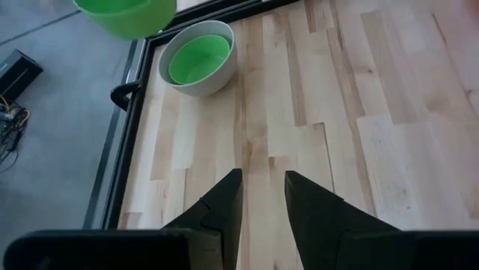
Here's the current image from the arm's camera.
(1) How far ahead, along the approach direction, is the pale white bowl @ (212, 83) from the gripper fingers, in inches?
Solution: 12.4 inches more.
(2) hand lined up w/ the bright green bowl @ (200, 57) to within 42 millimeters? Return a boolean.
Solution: False
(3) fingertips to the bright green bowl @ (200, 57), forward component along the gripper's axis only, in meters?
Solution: The bright green bowl @ (200, 57): 0.413 meters.
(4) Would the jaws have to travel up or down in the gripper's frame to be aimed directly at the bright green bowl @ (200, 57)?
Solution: Shift up.
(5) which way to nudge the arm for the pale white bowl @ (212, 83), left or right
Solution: The answer is left.
